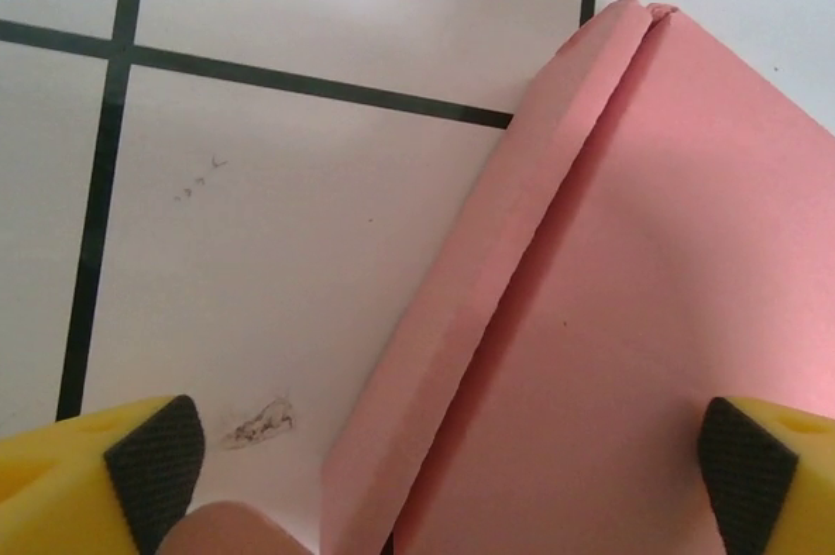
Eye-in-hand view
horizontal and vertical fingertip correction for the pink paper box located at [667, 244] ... right: 3.6 cm; up: 2.7 cm
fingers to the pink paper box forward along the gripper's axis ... 1.3 cm
